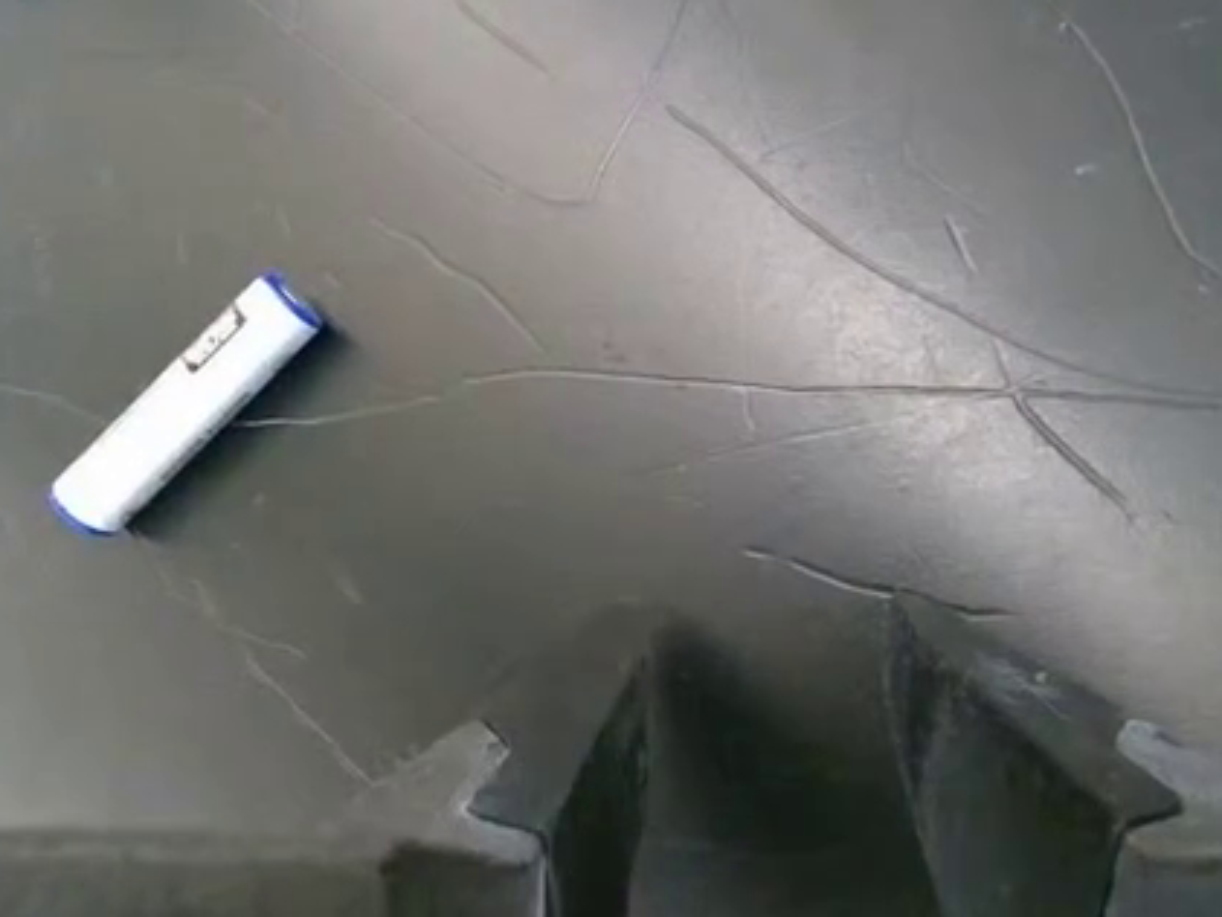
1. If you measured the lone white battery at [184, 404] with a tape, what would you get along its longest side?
about 0.043 metres
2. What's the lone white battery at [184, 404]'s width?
about 0.011 metres
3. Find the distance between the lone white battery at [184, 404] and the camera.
about 0.126 metres
